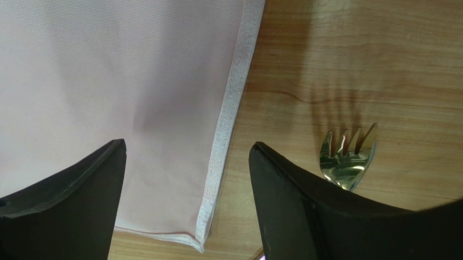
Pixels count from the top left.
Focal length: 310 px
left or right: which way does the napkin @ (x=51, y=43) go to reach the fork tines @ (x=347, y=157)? right
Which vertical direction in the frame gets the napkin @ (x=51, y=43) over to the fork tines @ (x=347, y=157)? down
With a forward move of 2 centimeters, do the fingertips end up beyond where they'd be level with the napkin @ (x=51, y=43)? no
